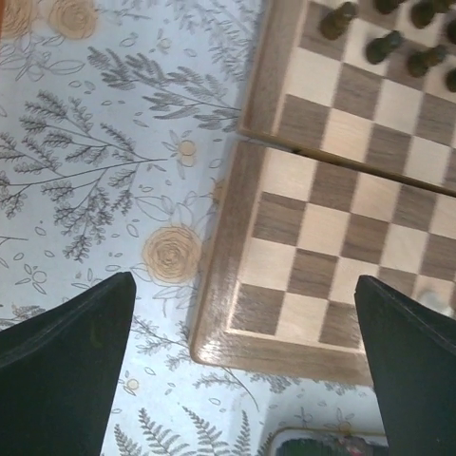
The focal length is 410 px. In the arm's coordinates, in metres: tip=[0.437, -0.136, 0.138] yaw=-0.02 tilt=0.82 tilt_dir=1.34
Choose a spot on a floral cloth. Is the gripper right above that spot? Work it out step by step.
Floral cloth: pixel (123, 78)
Going straight down, the gripper lands at: (210, 249)
Gap right in the image: about -0.053 m
Gap up in the image: about 0.107 m
Image right, in the arm's axes = (cos(yaw), sin(yaw)) = (cos(-0.02), sin(-0.02)) = (1.000, -0.020)
Image up, in the arm's axes = (-sin(yaw), cos(yaw)) = (0.020, 1.000)
Move = gap right * image right + gap up * image up = -0.053 * (1.000, -0.020) + 0.107 * (0.020, 1.000) = (-0.051, 0.108) m
New position = tip + move = (0.437, -0.136) + (-0.051, 0.108) = (0.386, -0.028) m
Distance to move = sqrt((-0.051)^2 + 0.108^2) = 0.119 m
Lined up (within 0.02 m)? 0.119 >= 0.02, so no
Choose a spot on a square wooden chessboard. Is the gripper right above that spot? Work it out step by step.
Square wooden chessboard: pixel (322, 223)
Going straight down, the gripper lands at: (210, 249)
Gap right in the image: about 0.073 m
Gap up in the image: about 0.015 m
Image right, in the arm's axes = (cos(yaw), sin(yaw)) = (cos(-0.02), sin(-0.02)) = (1.000, -0.020)
Image up, in the arm's axes = (-sin(yaw), cos(yaw)) = (0.020, 1.000)
Move = gap right * image right + gap up * image up = 0.073 * (1.000, -0.020) + 0.015 * (0.020, 1.000) = (0.073, 0.014) m
New position = tip + move = (0.437, -0.136) + (0.073, 0.014) = (0.510, -0.122) m
Distance to move = sqrt(0.073^2 + 0.014^2) = 0.074 m
Lined up (within 0.02 m)? 0.074 >= 0.02, so no
